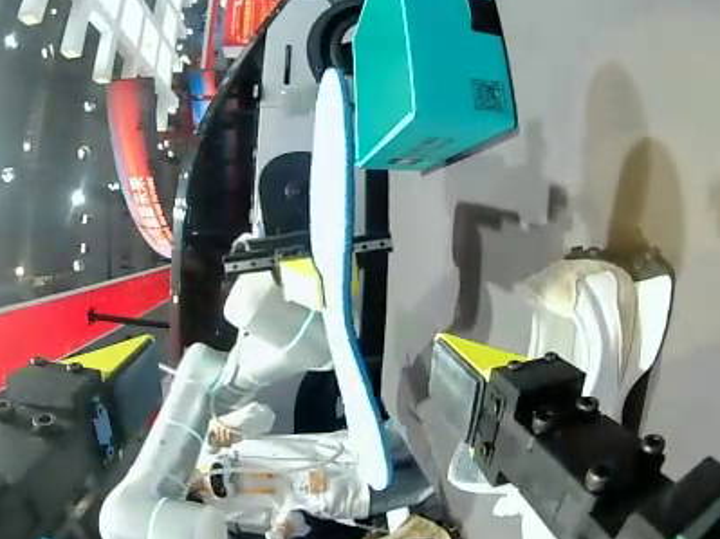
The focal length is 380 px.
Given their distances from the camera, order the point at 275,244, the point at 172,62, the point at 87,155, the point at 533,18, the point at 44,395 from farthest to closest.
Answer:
1. the point at 172,62
2. the point at 87,155
3. the point at 533,18
4. the point at 275,244
5. the point at 44,395

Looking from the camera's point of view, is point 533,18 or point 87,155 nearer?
point 533,18

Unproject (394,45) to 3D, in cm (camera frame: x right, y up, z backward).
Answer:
(9.2, 47.9, -73.2)

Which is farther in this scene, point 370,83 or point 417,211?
point 417,211

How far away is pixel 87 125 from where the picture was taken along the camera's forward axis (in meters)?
5.30

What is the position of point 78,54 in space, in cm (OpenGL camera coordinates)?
(-491.2, 370.1, -460.6)

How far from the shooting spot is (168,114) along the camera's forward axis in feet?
19.89

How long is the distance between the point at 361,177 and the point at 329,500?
2.18 metres

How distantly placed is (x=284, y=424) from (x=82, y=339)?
4.88 m

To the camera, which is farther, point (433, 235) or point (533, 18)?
point (433, 235)

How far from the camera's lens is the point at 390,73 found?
2.449 feet

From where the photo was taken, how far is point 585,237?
0.33 meters

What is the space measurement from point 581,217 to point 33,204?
682.9 centimetres

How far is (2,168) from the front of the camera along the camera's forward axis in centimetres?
372.8

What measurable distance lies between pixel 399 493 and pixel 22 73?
23.164 ft

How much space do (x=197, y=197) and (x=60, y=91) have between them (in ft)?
16.27

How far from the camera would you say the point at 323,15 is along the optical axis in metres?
2.50

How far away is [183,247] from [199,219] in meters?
0.25

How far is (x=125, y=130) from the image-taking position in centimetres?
557.9

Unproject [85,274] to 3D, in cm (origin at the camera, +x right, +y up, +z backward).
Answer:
(-494.7, -28.4, -571.3)

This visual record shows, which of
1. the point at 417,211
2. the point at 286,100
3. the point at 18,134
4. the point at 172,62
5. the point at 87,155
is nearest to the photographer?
the point at 417,211

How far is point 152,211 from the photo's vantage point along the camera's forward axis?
5.94m

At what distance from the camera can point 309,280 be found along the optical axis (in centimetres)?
22.1
